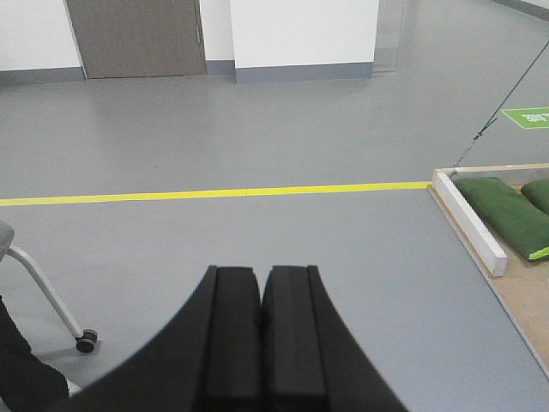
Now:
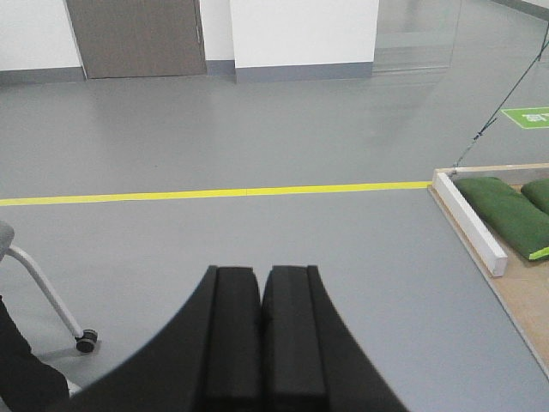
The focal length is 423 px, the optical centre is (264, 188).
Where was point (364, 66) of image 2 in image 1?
[365, 66]
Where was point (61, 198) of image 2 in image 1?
[61, 198]
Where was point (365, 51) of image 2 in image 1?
[365, 52]
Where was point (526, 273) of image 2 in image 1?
[526, 273]
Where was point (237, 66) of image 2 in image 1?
[237, 66]
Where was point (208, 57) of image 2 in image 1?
[208, 58]
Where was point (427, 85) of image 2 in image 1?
[427, 85]
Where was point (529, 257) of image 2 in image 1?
[529, 257]
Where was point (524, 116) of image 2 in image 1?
[524, 116]
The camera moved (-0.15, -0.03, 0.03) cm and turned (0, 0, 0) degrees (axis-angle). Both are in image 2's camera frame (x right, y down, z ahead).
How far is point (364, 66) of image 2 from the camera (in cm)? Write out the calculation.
In image 1: (365, 66)
Lens distortion: small
Without the rotation = (365, 66) rotated by (0, 0, 0) degrees = (365, 66)
Parallax in x = 365 - 364 = 1 px, too small to triangulate
Depth ≈ 292.1 cm
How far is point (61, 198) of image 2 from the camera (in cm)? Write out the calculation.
In image 1: (61, 198)
Lens distortion: small
Without the rotation = (61, 198) rotated by (0, 0, 0) degrees = (61, 198)
Parallax in x = 61 - 61 = 0 px, too small to triangulate
Depth ≈ 183.4 cm
